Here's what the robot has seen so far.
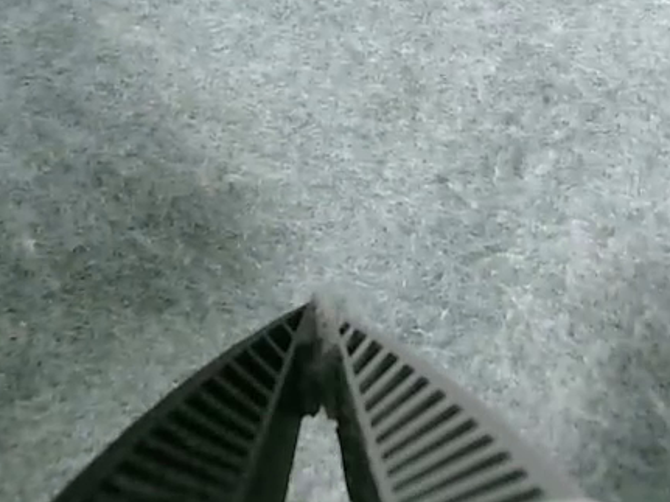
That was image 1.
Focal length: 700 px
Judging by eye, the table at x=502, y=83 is 0.235 metres from the camera.
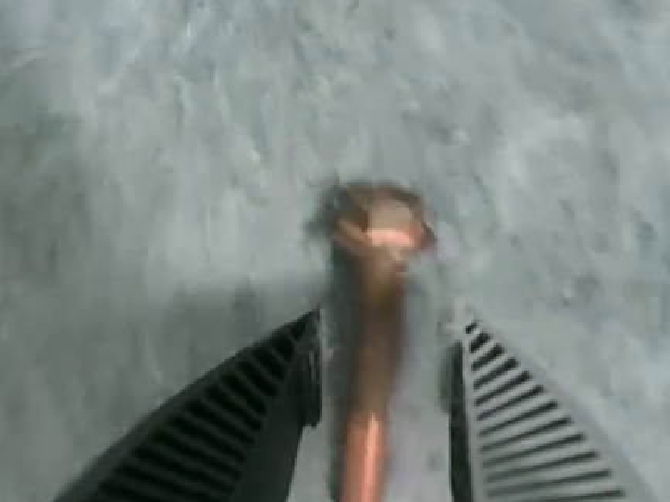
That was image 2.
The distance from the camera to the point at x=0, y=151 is 0.153 metres.
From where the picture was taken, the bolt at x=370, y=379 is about 0.145 metres away.
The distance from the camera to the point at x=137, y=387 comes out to 0.160 metres.
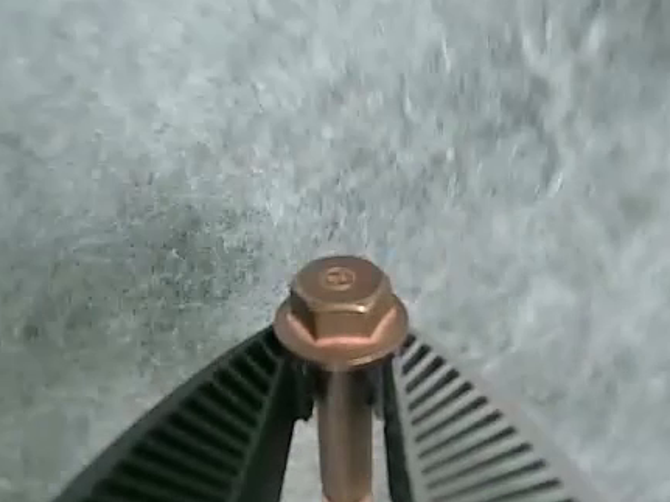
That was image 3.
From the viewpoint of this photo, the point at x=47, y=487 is 0.261 metres away.
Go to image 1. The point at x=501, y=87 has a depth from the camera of 0.234 metres.
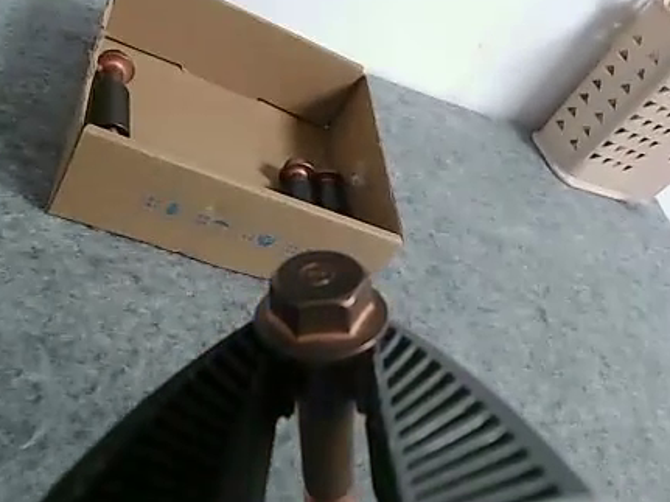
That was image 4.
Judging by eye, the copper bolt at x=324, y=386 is 0.115 metres from the camera.
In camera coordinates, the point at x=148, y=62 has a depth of 0.396 metres.
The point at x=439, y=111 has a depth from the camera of 0.573 metres.
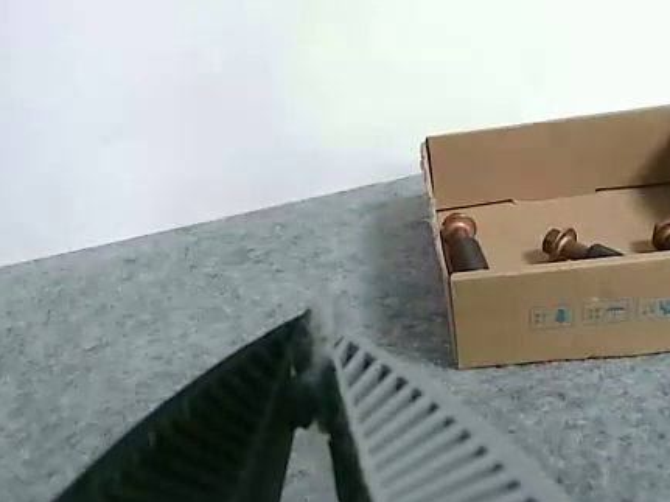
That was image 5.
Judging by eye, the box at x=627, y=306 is 0.288 metres from the camera.
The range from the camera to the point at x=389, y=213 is 0.442 metres.
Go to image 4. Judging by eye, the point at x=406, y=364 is 0.111 metres from the camera.
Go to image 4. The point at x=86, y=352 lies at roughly 0.259 metres from the camera.
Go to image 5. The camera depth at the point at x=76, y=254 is 0.457 metres.
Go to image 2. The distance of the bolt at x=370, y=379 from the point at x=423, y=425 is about 0.015 metres.
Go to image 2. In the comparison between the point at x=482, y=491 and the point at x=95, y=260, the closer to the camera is the point at x=482, y=491.
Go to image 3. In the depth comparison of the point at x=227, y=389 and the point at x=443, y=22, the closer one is the point at x=227, y=389.
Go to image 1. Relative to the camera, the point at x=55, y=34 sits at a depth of 0.227 metres.
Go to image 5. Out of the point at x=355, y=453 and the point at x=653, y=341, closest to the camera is the point at x=355, y=453.
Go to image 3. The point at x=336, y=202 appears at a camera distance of 0.221 metres.
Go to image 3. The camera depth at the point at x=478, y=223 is 0.211 metres.
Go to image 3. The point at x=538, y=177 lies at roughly 0.205 metres from the camera.
